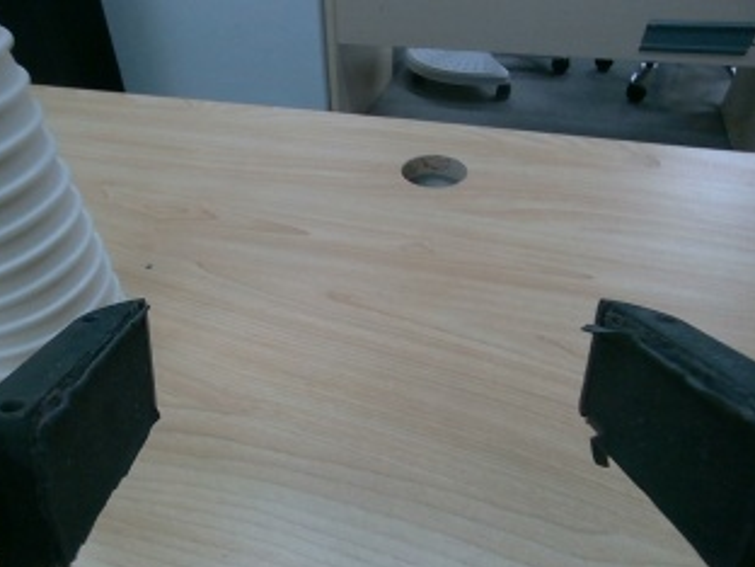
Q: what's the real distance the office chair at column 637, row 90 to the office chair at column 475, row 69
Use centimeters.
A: Measured point to point, the office chair at column 637, row 90 and the office chair at column 475, row 69 are 53.3cm apart.
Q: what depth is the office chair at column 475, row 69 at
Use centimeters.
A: The office chair at column 475, row 69 sits 184.9cm from the camera.
